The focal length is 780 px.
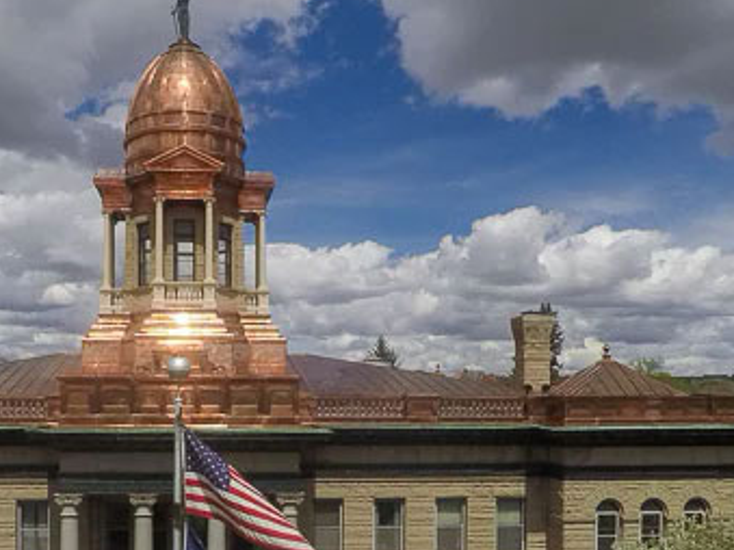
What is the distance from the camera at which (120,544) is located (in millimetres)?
21234

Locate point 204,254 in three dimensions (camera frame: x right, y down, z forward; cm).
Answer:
(-567, -63, 2630)

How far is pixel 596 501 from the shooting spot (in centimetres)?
2380

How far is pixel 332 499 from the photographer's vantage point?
22948mm

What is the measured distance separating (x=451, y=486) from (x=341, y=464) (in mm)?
3390

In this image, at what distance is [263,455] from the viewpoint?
20.7 m

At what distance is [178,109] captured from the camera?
2709 centimetres

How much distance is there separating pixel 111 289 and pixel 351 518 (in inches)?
454

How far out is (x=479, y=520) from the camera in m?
23.9

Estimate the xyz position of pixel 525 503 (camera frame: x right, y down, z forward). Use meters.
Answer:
(4.47, 6.99, 24.32)

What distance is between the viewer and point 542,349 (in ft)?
92.6

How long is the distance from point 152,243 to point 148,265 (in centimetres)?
85

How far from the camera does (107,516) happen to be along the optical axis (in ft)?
69.5

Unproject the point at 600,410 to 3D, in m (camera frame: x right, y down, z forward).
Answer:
(6.31, 4.08, 24.07)

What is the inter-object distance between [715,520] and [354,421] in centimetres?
1044

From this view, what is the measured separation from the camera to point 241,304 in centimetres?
2752

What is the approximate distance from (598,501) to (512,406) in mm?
3569
